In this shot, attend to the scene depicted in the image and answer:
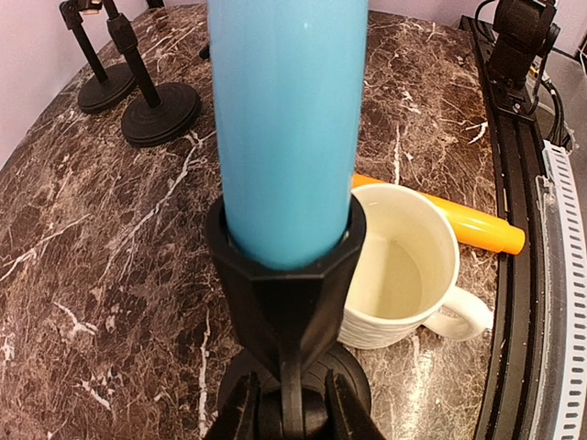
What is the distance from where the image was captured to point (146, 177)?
32.5cm

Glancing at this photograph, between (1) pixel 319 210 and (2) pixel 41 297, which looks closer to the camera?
(1) pixel 319 210

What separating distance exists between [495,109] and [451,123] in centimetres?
8.3

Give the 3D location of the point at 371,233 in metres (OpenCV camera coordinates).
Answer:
(0.071, 0.010, 0.253)

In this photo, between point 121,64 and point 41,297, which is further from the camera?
point 121,64

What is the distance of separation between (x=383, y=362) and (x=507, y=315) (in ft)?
0.40

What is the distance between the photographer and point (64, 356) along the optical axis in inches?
9.22

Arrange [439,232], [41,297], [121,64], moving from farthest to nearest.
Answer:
[121,64] → [41,297] → [439,232]

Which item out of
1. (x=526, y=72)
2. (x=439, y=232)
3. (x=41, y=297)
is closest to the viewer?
(x=439, y=232)

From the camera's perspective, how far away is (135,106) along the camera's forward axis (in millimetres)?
364

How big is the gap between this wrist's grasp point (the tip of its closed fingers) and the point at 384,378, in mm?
156

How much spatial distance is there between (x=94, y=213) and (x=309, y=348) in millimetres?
323

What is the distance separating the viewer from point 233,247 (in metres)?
0.07

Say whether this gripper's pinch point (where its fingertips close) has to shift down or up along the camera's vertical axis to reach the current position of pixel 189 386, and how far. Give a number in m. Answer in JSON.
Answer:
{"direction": "down", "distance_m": 0.078}

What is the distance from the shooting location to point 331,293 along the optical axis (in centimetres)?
7.0

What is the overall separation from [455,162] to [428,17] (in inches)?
16.78

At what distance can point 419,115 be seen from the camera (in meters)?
0.34

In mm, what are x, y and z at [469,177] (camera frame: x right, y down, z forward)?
(192, -46, 291)

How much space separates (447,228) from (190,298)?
0.680 ft

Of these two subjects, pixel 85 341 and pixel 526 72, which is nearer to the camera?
pixel 85 341

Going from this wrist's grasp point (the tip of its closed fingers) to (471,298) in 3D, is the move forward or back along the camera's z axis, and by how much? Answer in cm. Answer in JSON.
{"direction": "forward", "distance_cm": 7.2}

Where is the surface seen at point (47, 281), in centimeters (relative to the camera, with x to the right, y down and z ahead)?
(-26.2, 6.6, 27.3)

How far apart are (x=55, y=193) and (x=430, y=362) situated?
0.45 meters

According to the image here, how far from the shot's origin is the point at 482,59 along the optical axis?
1.247 feet

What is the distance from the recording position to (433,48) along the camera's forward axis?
0.41 m

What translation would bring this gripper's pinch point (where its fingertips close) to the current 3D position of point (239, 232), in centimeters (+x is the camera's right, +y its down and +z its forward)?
(-1.2, -5.2, -2.6)

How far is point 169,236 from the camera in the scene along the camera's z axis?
0.942ft
